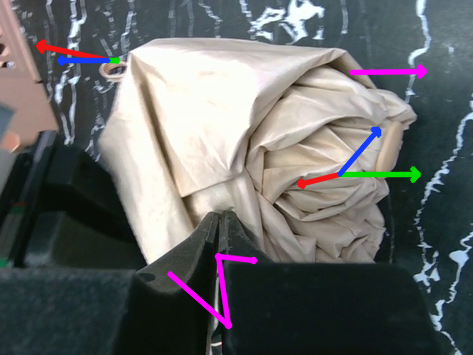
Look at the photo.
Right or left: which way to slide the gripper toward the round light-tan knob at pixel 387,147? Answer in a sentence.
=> The round light-tan knob at pixel 387,147 lies to the gripper's right.
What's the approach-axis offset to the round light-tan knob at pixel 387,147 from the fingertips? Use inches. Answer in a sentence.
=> Along the gripper's pointing direction, the round light-tan knob at pixel 387,147 lies ahead of the fingertips by 0.4 inches.
